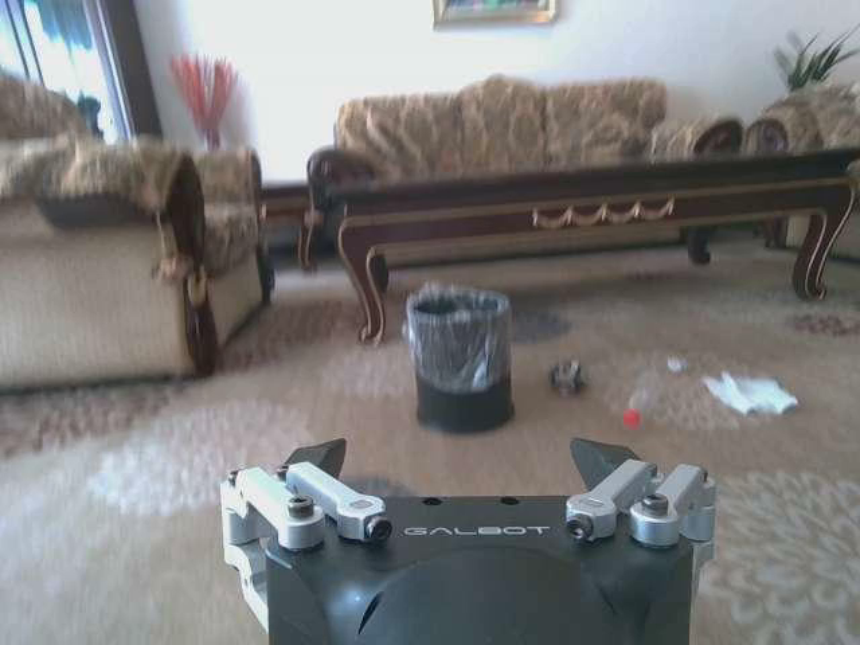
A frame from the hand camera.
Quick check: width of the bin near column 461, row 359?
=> 21.0 cm
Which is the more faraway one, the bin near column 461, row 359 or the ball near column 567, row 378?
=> the ball
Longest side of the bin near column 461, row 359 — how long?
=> 33.4 cm
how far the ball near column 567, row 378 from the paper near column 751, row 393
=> 40.4 cm
